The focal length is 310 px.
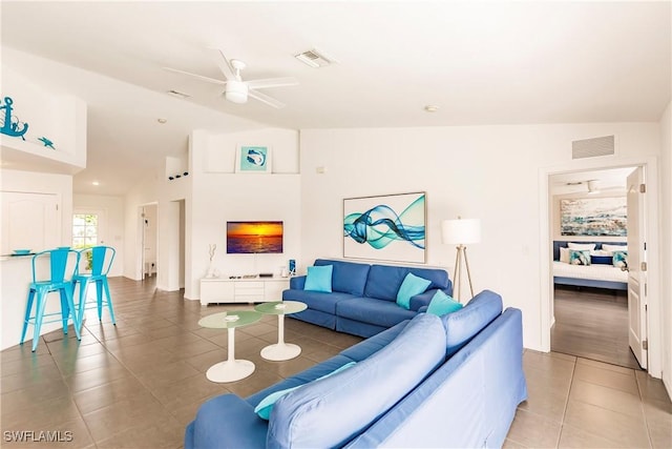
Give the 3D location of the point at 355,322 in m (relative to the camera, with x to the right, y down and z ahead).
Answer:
(0.24, 1.23, 3.91)

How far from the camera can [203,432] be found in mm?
1357

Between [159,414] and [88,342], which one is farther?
[88,342]

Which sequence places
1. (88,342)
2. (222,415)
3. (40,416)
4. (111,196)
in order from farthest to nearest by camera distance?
(111,196) > (88,342) > (40,416) > (222,415)

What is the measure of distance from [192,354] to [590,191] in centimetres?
829

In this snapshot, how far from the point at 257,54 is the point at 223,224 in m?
3.74

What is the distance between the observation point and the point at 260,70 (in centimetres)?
313

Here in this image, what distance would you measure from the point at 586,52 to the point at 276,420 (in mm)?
2807

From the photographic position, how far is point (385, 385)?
1256 millimetres

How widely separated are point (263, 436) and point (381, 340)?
1467 millimetres

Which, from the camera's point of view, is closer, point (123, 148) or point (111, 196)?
point (123, 148)

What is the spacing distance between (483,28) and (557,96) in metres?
1.27

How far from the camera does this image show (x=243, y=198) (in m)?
5.91

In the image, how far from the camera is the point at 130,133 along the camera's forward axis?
5703 millimetres

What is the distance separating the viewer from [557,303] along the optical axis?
567 centimetres

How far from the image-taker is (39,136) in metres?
4.06

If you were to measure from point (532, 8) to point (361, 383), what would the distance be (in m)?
2.22

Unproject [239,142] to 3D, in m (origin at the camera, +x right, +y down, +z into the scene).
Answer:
(-1.88, -1.60, 6.09)

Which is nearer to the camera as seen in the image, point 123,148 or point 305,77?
point 305,77

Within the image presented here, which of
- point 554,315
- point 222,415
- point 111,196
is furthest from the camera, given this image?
point 111,196

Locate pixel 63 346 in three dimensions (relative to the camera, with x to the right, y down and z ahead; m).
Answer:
(-3.14, 1.40, 3.58)

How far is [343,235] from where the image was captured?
17.1 ft

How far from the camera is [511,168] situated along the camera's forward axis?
3.74 metres
